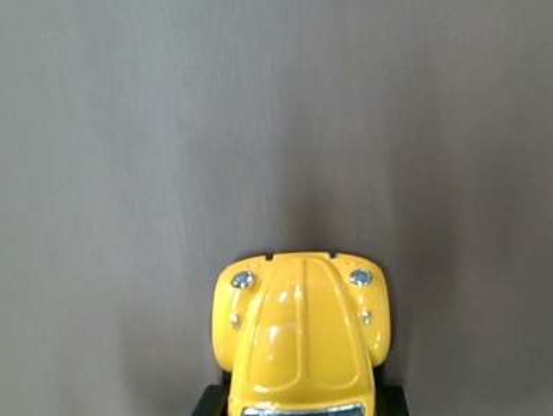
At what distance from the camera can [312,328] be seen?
0.130 m

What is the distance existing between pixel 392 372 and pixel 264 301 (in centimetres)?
5.1

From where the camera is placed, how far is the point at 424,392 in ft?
0.522

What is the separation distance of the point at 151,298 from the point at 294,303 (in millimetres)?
50

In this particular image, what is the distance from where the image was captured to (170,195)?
0.518ft

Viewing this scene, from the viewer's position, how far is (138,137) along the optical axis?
0.514 feet

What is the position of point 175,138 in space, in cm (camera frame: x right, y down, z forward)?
(-2.8, -1.9, 15.6)

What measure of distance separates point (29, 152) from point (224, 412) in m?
0.090

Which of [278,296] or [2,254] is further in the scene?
[2,254]

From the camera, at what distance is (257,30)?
15.1 cm

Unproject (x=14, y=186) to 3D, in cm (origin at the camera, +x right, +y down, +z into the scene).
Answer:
(-7.2, -0.6, 16.1)

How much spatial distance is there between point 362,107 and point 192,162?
0.050 meters

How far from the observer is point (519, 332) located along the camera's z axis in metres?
0.155

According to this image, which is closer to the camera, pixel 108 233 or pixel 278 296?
pixel 278 296

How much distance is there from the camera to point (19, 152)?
160 mm

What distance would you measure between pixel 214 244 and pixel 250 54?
54 millimetres

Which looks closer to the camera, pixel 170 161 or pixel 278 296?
pixel 278 296

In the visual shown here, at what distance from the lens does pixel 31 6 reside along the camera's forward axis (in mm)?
155

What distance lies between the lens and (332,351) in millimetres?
129

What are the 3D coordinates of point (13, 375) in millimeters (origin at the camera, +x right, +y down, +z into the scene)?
(-75, 48, 167)
